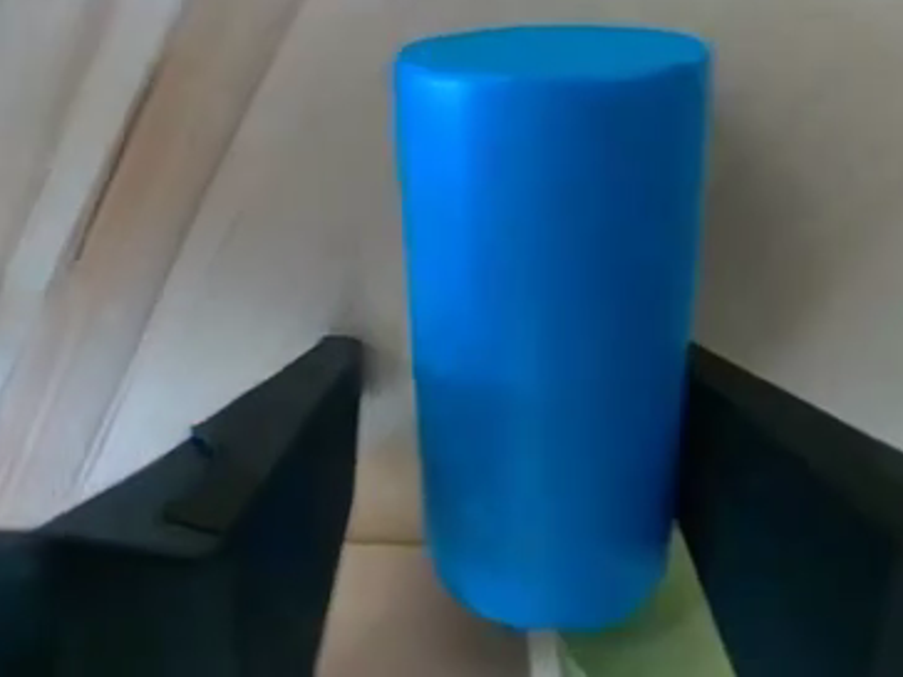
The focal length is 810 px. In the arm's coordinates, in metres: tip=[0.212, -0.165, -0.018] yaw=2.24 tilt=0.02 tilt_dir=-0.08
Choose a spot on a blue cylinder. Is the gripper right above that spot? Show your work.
Blue cylinder: at (554, 321)
Going straight down, the gripper lands at: (522, 377)
Gap right in the image ≈ 0.001 m
Gap up in the image ≈ 0.022 m
Image right, in the arm's axes = (cos(yaw), sin(yaw)) = (cos(2.24), sin(2.24)) = (-0.620, 0.784)
Image up, in the arm's axes = (-sin(yaw), cos(yaw)) = (-0.784, -0.620)
Move = gap right × image right + gap up × image up = 0.001 × (-0.620, 0.784) + 0.022 × (-0.784, -0.620) = (-0.018, -0.013) m
New position = tip + move = (0.212, -0.165) + (-0.018, -0.013) = (0.194, -0.178) m
Length of the move = √((-0.018)² + (-0.013)²) = 0.022 m
Lined up (within 0.02 m)? 0.022 ≥ 0.02, so no
